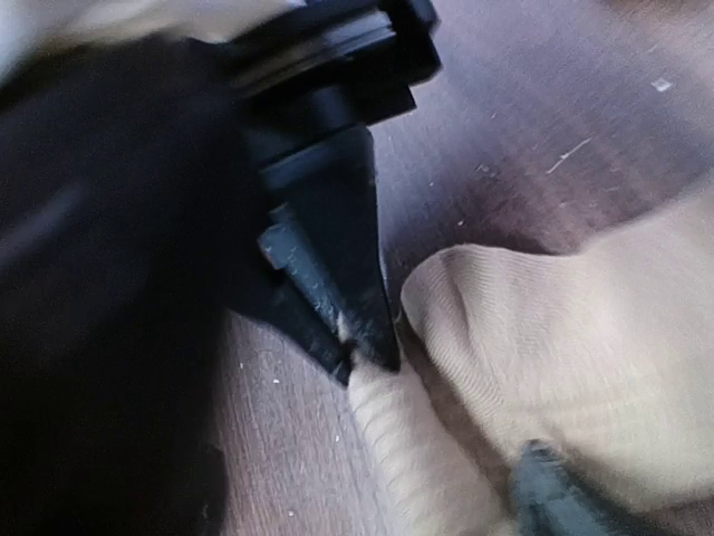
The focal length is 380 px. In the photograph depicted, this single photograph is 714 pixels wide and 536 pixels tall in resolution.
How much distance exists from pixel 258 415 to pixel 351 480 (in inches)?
2.64

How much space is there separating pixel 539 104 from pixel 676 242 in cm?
7.0

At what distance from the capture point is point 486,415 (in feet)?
0.341

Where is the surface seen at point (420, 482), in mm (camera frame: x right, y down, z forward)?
(16, 61, 94)

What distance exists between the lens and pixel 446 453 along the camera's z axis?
10.0 cm

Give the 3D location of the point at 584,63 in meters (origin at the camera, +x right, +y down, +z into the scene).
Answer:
(0.082, -0.075, 0.110)

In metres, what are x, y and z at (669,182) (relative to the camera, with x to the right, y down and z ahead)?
(0.091, -0.025, 0.085)

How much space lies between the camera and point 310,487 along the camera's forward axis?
0.468 feet

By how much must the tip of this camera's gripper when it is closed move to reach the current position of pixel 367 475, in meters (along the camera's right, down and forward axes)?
(0.000, 0.024, 0.035)

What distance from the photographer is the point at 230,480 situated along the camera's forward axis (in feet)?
0.589

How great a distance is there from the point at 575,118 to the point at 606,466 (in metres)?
0.110

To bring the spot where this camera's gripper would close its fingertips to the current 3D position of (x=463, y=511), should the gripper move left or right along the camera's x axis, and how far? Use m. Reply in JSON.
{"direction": "right", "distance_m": 0.027}

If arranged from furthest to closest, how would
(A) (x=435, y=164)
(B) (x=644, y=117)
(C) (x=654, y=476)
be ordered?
(A) (x=435, y=164)
(B) (x=644, y=117)
(C) (x=654, y=476)

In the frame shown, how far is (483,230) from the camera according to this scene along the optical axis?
124mm

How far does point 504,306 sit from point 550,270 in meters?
0.018

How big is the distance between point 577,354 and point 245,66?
10.8 cm

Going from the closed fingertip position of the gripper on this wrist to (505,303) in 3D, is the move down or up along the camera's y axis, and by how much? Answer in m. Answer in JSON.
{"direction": "up", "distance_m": 0.043}

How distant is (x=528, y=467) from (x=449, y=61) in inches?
6.41

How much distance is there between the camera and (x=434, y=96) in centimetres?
15.5

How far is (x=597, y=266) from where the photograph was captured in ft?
0.312

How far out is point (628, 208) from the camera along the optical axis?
9.3 centimetres

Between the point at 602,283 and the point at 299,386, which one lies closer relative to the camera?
the point at 602,283

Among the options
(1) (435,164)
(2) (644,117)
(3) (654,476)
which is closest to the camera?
(3) (654,476)

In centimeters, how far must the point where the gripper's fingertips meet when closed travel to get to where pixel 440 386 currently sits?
3.6

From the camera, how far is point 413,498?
9.3 centimetres

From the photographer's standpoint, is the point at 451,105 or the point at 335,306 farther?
the point at 451,105
